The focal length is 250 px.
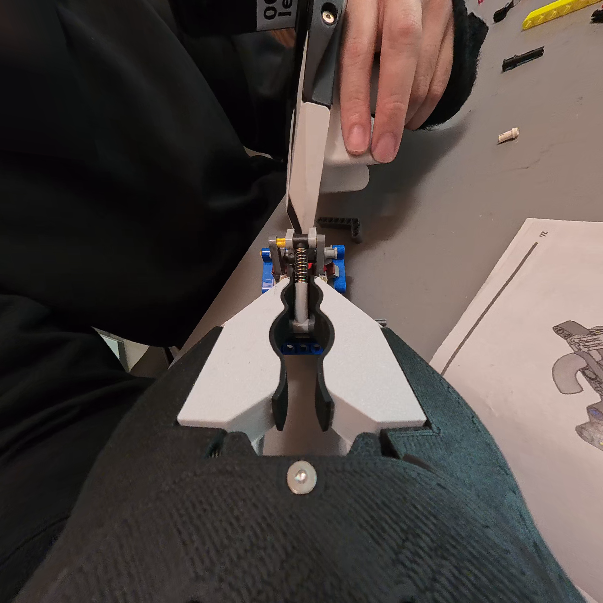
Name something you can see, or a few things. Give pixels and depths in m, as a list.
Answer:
- black L-shaped beam (342,225): 0.228 m
- metal spring (300,264): 0.130 m
- open instruction booklet (522,326): 0.109 m

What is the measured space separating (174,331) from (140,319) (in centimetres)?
4.8

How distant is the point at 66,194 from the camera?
24.2 centimetres

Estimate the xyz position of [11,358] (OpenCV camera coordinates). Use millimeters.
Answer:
(-250, 49, 218)

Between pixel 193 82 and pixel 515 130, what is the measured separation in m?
0.325

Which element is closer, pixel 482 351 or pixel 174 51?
pixel 482 351

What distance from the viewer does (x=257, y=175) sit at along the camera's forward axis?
38.0cm

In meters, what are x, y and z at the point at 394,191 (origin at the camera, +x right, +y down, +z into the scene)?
(0.079, -0.094, 0.217)

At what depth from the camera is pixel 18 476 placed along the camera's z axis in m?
0.181

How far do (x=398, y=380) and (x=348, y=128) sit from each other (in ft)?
0.442

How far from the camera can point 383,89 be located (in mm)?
135

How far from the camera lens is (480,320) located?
4.85 inches

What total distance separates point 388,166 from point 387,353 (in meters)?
0.221

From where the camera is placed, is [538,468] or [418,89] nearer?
[538,468]

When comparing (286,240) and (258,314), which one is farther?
(286,240)

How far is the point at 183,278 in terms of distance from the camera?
0.317 meters

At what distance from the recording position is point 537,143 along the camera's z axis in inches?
6.15

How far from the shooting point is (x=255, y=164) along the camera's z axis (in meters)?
0.374
